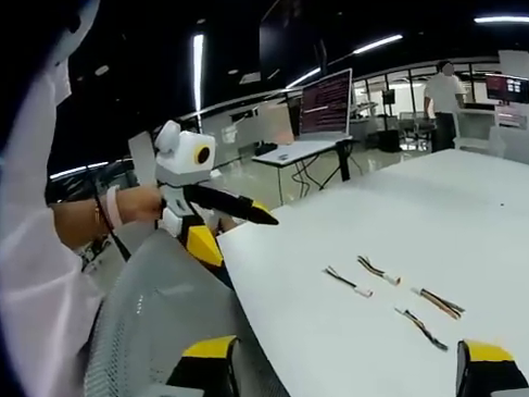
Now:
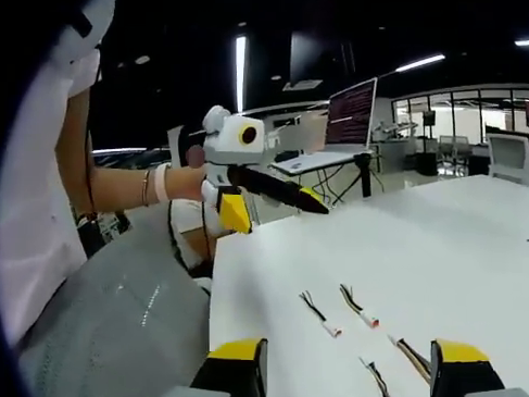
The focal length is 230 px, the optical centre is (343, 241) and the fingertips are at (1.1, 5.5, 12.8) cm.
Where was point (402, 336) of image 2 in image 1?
[422, 287]
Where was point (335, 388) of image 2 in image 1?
[383, 335]
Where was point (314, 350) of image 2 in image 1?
[352, 310]
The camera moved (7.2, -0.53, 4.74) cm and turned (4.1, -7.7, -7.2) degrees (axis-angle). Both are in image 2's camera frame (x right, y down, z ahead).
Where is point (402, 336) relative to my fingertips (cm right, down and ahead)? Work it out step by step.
Match in image 1: (422, 287)
Lens distortion: small
Corrected for the turn = (422, 287) rotated by (-4.1, 7.7, 7.2) degrees = (452, 320)
Parallax in x = 452 − 402 = 50 px
Pixels from centre = 452 − 343 = 109 px
Depth = (focal length × move right − pixels from centre × move ahead) / parallax = (230 × 7.2 − 109 × 4.74) / 50 = (1656 − 516.66) / 50 = 1139.34 / 50 = 22.8 cm
Right of the camera ≈ 6.3 cm
Down from the camera ≈ 10.3 cm
Offset = (right, down, depth) − fingertips = (6.3, 10.3, 22.8) − (1.1, 5.5, 12.8) = (5.2, 4.8, 10.0) cm
Would the fingertips close on that exact spot? no
